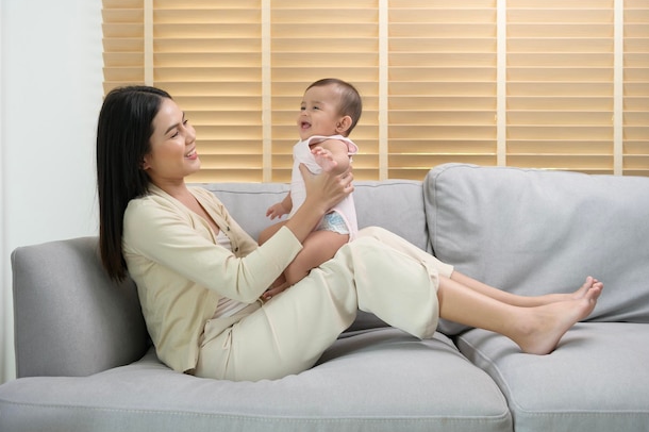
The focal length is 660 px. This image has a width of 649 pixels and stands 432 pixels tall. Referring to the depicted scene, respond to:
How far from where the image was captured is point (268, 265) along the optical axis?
1.59 meters

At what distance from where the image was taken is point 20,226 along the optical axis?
2682mm

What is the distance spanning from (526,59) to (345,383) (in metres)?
1.84

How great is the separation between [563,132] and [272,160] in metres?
1.21

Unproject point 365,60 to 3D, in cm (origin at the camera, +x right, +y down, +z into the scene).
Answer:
(17, -65, 272)

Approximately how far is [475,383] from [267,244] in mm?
587

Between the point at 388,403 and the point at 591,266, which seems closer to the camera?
the point at 388,403

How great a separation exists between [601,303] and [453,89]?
110 cm

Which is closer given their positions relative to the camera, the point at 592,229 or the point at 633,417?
the point at 633,417

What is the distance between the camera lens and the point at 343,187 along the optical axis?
1.82 metres

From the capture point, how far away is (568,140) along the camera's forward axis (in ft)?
8.90

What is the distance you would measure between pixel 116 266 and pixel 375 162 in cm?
134

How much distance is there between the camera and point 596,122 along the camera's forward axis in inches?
107

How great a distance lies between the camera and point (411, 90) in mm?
2731

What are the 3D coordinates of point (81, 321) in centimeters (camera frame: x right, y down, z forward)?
(-56, 25, 153)

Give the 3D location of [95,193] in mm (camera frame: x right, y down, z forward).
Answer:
(-971, -97, 2779)

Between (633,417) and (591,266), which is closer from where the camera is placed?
(633,417)

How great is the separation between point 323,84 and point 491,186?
0.64 metres

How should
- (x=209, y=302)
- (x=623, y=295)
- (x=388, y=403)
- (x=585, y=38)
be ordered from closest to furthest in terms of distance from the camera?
(x=388, y=403) < (x=209, y=302) < (x=623, y=295) < (x=585, y=38)

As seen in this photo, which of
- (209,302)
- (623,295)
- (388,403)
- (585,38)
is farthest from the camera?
(585,38)

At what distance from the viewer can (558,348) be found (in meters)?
1.61

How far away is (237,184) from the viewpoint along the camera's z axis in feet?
7.38

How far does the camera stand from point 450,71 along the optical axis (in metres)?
2.72
